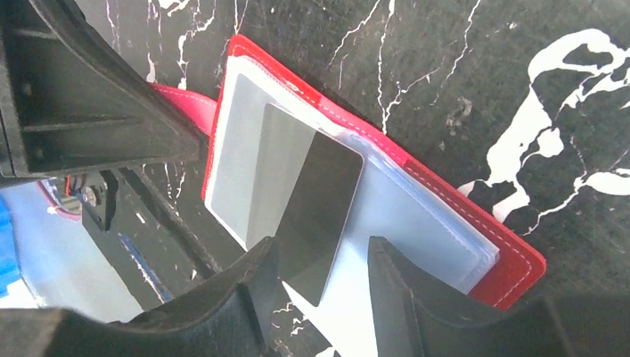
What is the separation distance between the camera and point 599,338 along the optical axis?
3.0 cm

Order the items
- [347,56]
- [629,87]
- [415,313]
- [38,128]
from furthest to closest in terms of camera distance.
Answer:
1. [38,128]
2. [347,56]
3. [629,87]
4. [415,313]

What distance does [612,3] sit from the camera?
0.095 m

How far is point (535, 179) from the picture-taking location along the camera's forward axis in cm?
11.7

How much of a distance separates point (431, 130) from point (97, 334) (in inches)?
4.79

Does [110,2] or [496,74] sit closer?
[496,74]

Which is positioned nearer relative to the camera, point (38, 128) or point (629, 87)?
point (629, 87)

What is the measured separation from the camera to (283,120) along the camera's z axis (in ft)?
0.545

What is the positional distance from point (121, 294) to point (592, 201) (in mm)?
426

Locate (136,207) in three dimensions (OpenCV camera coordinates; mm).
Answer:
(-148, 24, 324)

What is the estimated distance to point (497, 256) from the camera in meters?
0.125

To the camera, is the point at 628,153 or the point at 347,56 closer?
the point at 628,153

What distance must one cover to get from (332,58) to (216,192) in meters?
0.102

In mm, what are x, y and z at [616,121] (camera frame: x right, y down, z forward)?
(81, -15, 101)

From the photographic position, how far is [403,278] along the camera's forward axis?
0.094 metres

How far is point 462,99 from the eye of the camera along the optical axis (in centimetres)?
12.6

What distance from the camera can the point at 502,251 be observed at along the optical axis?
126 millimetres

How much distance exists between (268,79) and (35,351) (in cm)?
14.8

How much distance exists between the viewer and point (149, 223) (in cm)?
31.8

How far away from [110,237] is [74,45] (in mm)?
264

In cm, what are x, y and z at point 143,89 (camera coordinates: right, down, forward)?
(-8.3, -4.3, 19.3)

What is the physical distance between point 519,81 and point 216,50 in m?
0.146

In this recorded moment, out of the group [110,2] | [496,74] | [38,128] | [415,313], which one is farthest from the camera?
[110,2]
